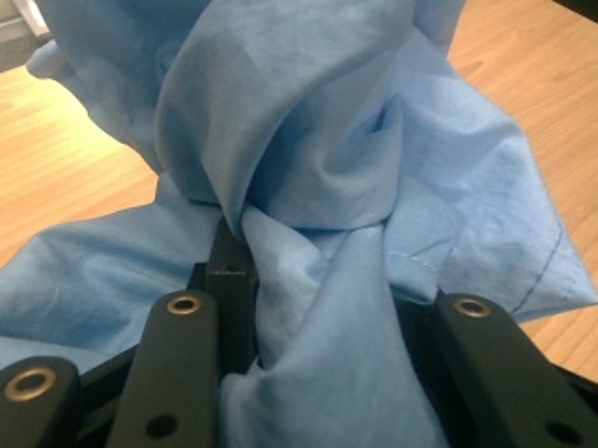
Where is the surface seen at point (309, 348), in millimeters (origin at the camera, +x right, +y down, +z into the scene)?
(2, 20, 65)

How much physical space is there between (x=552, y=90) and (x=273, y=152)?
1.202 ft

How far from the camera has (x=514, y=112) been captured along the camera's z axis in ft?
1.123

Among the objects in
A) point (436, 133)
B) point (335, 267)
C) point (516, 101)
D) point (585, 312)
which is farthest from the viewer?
point (516, 101)

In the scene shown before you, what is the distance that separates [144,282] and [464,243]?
8.5 cm

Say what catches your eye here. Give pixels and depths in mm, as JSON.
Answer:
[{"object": "cloth", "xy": [320, 168], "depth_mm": 87}]

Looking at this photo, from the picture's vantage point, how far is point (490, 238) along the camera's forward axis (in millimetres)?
97

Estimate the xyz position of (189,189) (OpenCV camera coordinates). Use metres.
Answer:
(-0.031, -0.010, 0.114)

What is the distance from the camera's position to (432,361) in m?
0.075

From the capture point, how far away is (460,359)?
64mm

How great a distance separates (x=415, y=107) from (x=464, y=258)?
3.9 cm

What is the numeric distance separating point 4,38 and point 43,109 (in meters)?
1.351

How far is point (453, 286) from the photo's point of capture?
0.315ft

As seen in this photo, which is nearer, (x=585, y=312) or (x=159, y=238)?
(x=159, y=238)

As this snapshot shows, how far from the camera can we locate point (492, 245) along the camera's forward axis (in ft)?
0.317

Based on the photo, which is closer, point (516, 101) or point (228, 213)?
point (228, 213)

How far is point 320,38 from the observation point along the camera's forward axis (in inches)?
2.91

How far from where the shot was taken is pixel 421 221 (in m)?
0.096
